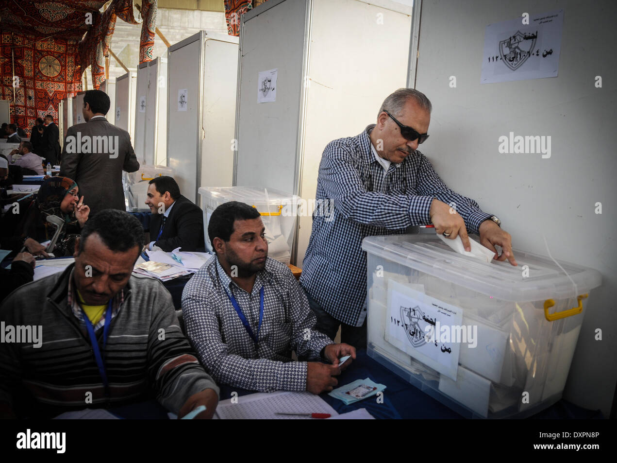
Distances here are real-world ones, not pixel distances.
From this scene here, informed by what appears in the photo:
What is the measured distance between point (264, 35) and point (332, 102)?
0.79 metres

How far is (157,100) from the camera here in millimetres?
5719

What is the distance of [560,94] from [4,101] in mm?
15861

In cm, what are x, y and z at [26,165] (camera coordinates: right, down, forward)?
(-488, -113, 726)

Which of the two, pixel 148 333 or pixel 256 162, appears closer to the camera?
pixel 148 333

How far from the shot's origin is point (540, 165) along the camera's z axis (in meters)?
1.38

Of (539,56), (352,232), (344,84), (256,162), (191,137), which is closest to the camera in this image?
(539,56)

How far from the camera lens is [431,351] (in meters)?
1.22

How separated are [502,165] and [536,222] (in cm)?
24

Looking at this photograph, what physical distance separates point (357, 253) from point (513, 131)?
29.5 inches

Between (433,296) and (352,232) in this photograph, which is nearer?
(433,296)

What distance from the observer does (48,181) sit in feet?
9.35

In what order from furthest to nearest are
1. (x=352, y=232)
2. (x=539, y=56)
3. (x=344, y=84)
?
(x=344, y=84) → (x=352, y=232) → (x=539, y=56)

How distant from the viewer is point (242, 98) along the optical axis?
3.25 m

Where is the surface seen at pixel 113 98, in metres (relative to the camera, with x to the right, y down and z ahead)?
(-5.13, -3.48, 11.01)

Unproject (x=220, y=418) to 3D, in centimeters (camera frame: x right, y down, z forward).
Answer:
(-24, 52, 116)

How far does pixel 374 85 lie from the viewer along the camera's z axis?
2.70 metres

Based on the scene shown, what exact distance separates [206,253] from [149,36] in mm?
5303

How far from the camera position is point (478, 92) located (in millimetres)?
1574

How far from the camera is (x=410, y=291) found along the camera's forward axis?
1.27 meters

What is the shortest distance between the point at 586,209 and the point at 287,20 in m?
2.11

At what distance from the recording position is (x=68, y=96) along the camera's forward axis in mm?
14197

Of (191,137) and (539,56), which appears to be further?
(191,137)
